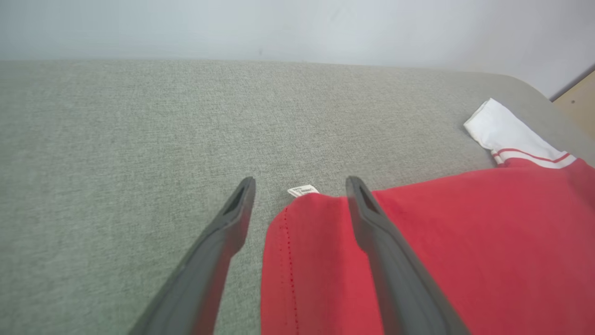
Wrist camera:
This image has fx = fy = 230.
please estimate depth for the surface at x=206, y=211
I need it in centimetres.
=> Looks like 12.7 centimetres.
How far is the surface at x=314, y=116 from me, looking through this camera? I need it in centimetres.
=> Around 20.2 centimetres.
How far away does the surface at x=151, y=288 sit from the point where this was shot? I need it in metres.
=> Around 0.101 metres.
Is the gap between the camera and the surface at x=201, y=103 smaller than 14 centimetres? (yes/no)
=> no
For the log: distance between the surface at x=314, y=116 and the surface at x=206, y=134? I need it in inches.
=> I get 3.7 inches.
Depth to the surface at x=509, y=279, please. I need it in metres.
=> Roughly 0.142 metres from the viewpoint.
